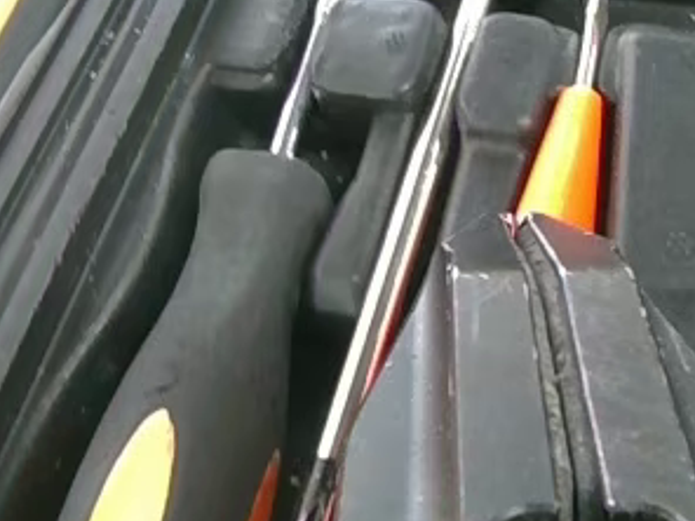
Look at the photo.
Prompt: How far back from the lens is the slim orange tester screwdriver at <564, 156> in inches? A rough figure will do.
Response: about 5 inches

Prompt: how far away is the slim orange tester screwdriver at <564, 156> from the point at <247, 116>
In inches, please. A rough figure will do.
Response: about 2 inches

Prompt: Say the depth of the point at <501, 99>. In inches, please. A rough figure will do.
Response: about 5 inches

Prompt: how far away is the point at <463, 106> from the camera in this shot
In inches, please. A rough figure will do.
Response: about 5 inches

Prompt: Say the depth of the point at <111, 231>. In inches, please. A rough figure will do.
Response: about 5 inches

Prompt: Which would the camera see as farther away: the point at <534, 205> or the point at <247, 116>?
Response: the point at <247, 116>

